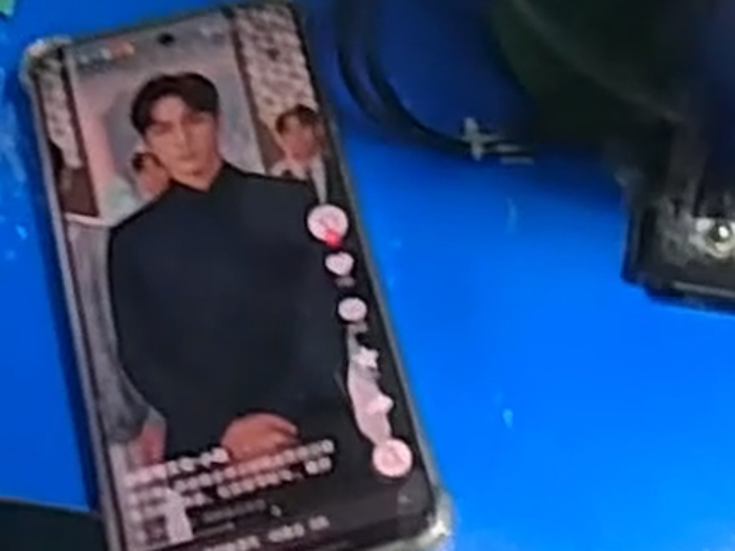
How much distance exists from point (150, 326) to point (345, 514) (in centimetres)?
6.8

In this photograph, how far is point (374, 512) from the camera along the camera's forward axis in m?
0.294

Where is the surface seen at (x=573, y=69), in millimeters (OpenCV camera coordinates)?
(53, -53, 331)

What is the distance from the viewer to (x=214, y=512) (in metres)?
0.298

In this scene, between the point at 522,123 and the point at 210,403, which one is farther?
the point at 522,123

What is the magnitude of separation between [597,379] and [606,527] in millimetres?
39

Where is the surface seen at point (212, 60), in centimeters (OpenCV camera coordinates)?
(-4.1, -5.7, 35.2)

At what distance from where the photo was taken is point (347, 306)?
318 millimetres

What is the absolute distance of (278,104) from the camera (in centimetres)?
34.4

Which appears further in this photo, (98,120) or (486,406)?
(98,120)

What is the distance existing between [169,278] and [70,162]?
4.3cm

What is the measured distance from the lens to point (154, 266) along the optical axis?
0.327m

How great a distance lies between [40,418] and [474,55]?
14.8 centimetres

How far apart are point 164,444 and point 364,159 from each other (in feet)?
0.299

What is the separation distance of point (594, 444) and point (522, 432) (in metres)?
0.018

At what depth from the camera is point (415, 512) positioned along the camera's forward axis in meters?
0.293

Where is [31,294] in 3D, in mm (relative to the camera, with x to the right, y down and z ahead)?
(-85, 5, 337)

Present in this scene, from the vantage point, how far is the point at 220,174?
0.337 metres

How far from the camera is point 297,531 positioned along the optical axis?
0.967ft

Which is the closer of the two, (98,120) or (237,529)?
(237,529)

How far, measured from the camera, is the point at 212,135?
341 mm
